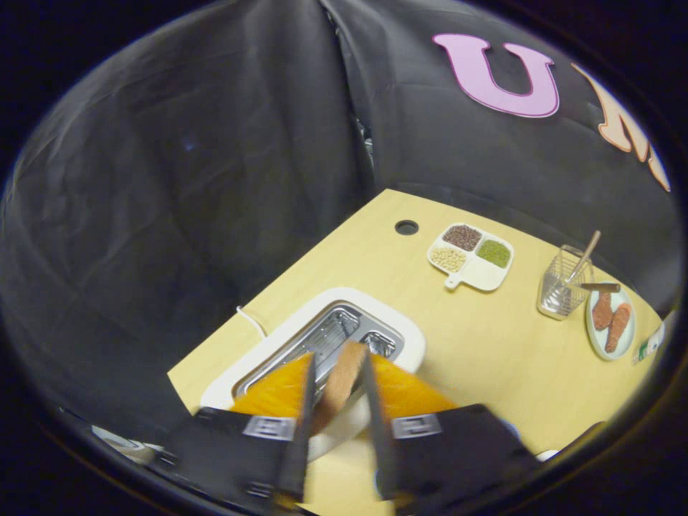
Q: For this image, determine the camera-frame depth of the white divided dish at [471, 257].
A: Its depth is about 413 mm.
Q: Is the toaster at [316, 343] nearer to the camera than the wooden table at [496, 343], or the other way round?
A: It looks like the toaster is nearer.
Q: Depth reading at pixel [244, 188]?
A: Estimated at 582 mm.
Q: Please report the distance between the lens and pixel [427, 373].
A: The depth is 294 mm.
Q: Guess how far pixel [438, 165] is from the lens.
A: Its depth is about 639 mm.
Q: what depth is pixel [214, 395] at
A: I'd say 163 mm.
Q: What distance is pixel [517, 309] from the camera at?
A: It's 326 mm away.
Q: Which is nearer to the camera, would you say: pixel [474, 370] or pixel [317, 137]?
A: Going with pixel [474, 370].
